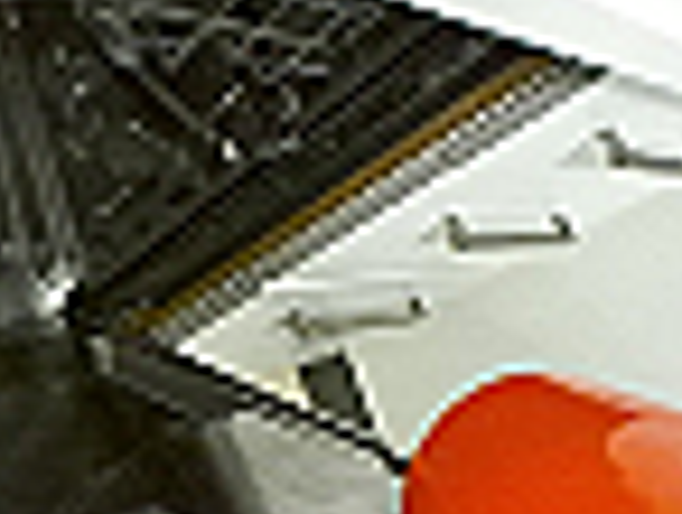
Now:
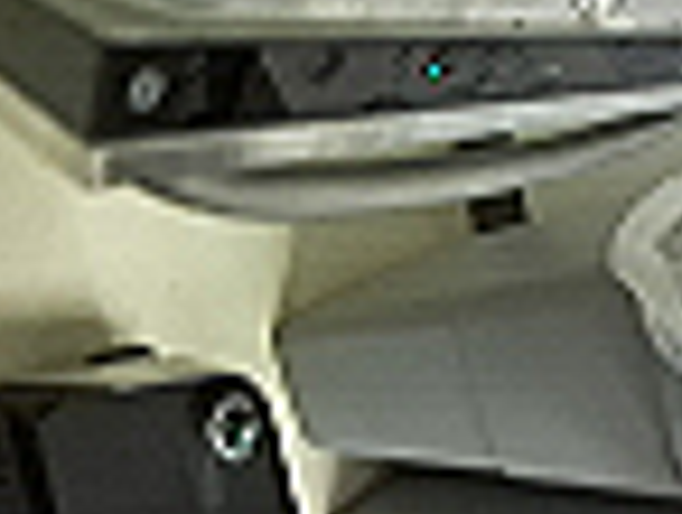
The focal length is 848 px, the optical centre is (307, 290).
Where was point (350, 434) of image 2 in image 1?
out of view
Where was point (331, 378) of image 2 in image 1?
out of view
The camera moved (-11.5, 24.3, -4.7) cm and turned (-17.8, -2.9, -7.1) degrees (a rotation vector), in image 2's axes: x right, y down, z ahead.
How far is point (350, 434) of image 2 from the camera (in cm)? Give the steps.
Match in image 1: out of view, so can't triangulate
Estimated depth ≈ 112.8 cm
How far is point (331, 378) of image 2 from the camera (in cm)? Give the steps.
Match in image 1: out of view, so can't triangulate
Estimated depth ≈ 111.8 cm
